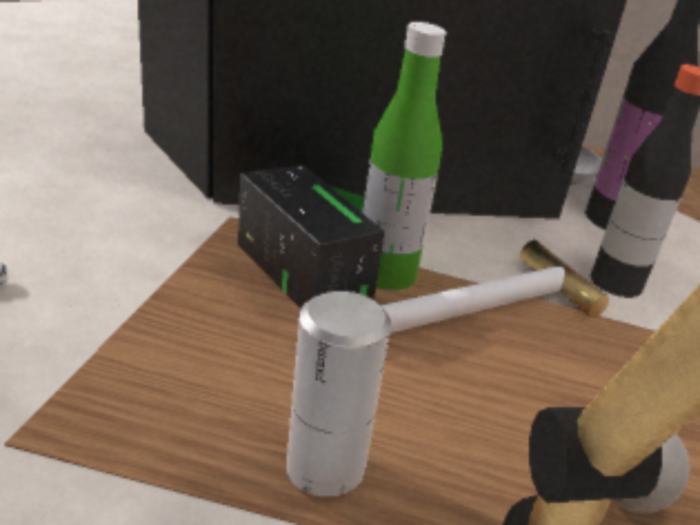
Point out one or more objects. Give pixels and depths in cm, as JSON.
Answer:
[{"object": "bottle", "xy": [407, 159], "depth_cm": 64.8}, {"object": "hammer", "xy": [503, 292], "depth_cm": 69.9}, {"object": "can", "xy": [336, 392], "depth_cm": 44.2}, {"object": "box", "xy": [307, 234], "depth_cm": 63.4}]

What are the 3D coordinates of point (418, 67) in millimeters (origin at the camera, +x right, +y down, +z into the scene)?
(57, -155, 624)

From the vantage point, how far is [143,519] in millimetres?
471

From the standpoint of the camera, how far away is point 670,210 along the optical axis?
0.711 meters

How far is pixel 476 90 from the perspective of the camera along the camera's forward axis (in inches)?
31.09

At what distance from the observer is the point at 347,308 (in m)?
0.449

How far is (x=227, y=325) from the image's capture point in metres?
0.642

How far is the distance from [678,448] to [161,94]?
64.7 centimetres

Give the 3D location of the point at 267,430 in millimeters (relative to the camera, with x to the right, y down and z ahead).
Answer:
(-58, 120, 543)

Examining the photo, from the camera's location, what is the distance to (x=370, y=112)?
2.577 feet

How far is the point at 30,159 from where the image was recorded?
0.847m

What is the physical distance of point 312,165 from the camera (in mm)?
807
